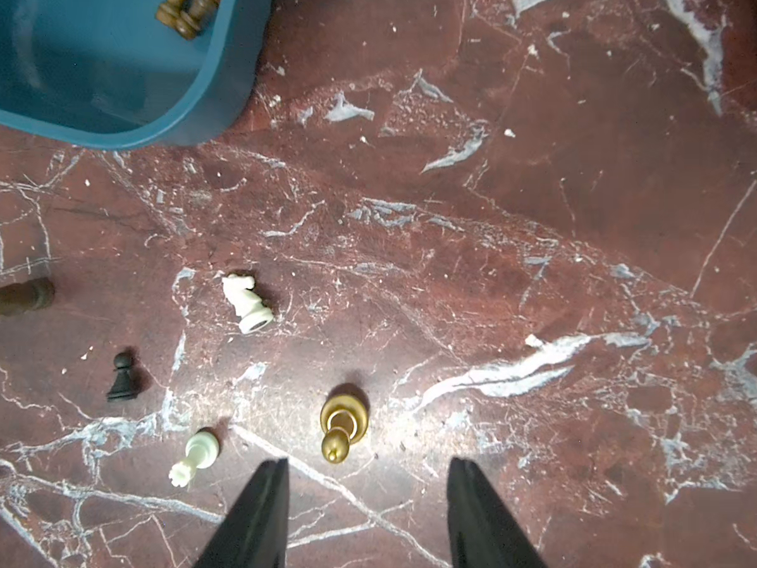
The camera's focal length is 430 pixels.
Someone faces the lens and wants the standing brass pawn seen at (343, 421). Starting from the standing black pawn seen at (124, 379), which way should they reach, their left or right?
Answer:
Left.
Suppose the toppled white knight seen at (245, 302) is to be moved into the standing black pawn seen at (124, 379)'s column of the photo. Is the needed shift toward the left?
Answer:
Yes.
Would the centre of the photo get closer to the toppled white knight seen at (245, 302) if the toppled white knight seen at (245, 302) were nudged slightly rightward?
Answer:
Yes.
